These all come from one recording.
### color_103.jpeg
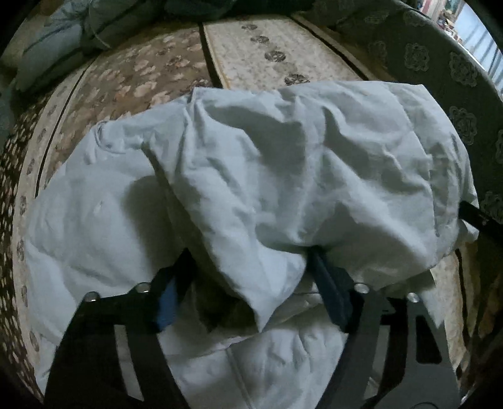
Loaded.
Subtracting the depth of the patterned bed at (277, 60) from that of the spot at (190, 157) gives -229 mm.
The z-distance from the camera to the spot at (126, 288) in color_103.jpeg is 99 mm.
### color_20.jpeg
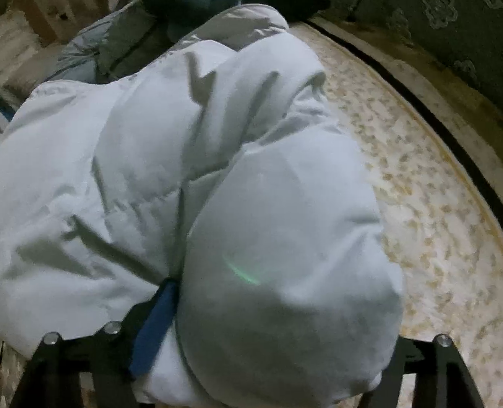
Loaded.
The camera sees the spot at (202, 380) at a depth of 75 mm.
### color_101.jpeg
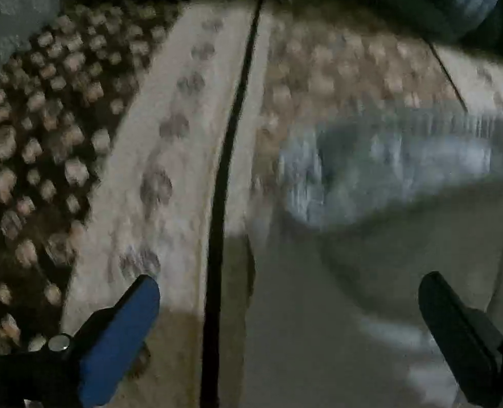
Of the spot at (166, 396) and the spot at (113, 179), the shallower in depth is the spot at (166, 396).
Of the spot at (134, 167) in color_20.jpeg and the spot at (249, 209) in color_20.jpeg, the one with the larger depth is the spot at (134, 167) in color_20.jpeg.
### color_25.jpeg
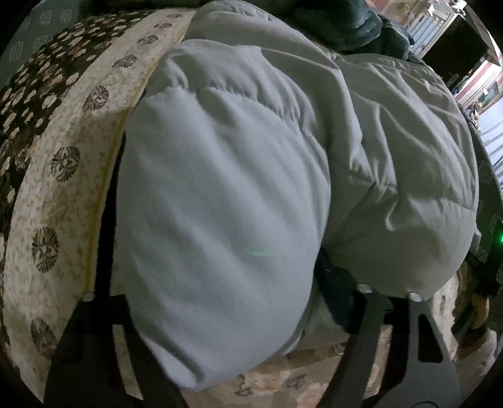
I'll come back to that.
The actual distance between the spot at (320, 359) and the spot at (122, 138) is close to 315 mm.
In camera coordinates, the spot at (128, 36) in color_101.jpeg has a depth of 588 mm.
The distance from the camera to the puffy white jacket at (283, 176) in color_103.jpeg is 99 mm.
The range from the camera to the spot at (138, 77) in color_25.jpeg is 211 mm.
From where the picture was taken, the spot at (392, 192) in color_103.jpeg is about 99 mm away.
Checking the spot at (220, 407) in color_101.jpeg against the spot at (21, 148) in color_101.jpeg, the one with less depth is the spot at (220, 407) in color_101.jpeg.
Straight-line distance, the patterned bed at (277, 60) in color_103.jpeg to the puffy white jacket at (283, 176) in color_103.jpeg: 352 mm.
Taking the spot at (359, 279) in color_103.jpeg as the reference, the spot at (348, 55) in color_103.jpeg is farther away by 229 mm.
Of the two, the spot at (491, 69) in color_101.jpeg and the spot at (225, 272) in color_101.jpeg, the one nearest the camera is the spot at (225, 272) in color_101.jpeg.
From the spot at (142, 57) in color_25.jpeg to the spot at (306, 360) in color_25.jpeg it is 480 mm.
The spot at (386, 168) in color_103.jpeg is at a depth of 98 mm.
